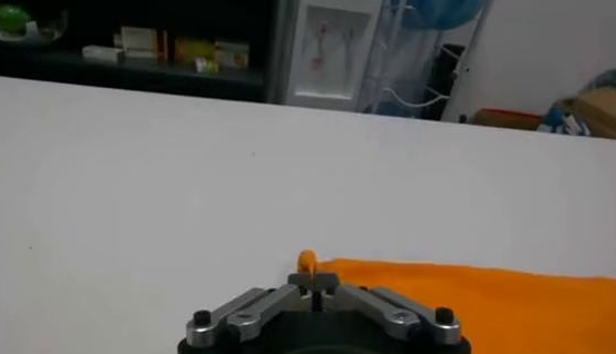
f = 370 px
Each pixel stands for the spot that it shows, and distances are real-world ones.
### Judging from the image, how far is the point at (x=499, y=216) from the point at (x=506, y=243)?
36 millimeters

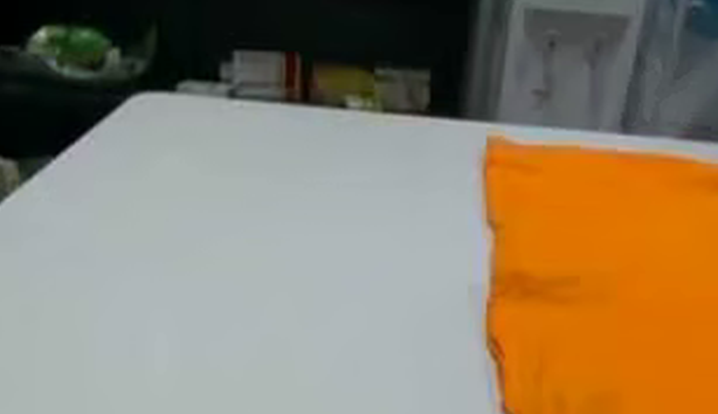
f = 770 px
### Judging from the image, how far is the point at (x=684, y=391) from the point at (x=24, y=83)?
1915 millimeters

